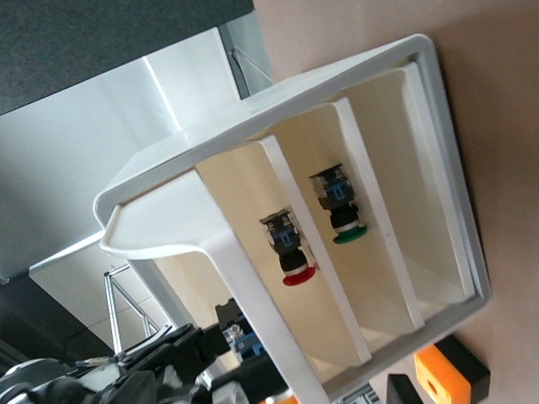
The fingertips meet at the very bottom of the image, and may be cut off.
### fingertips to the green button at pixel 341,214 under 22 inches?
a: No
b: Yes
b

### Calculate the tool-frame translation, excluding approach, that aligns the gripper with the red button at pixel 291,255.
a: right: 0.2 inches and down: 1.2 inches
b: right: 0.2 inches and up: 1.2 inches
b

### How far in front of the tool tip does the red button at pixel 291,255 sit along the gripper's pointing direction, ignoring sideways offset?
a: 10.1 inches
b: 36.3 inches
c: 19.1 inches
a

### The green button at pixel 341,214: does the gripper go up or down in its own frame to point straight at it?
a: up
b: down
a

